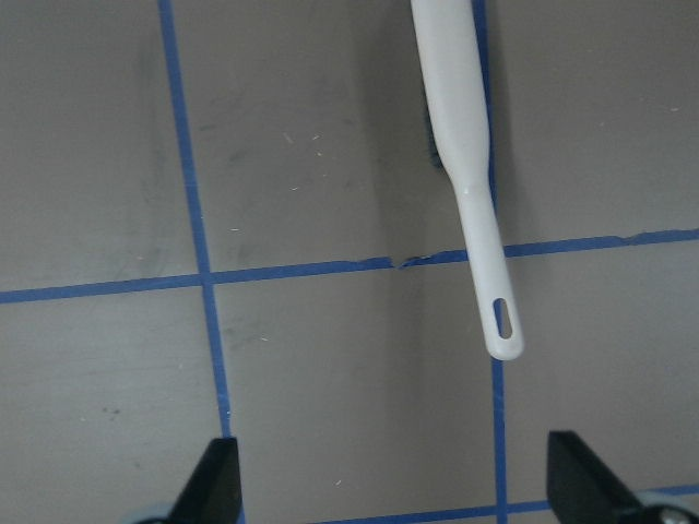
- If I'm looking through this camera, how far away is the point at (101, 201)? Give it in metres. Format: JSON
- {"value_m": 0.402}
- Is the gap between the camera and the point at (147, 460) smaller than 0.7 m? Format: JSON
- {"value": true}
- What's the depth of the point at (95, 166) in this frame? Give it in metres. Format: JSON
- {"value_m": 0.397}
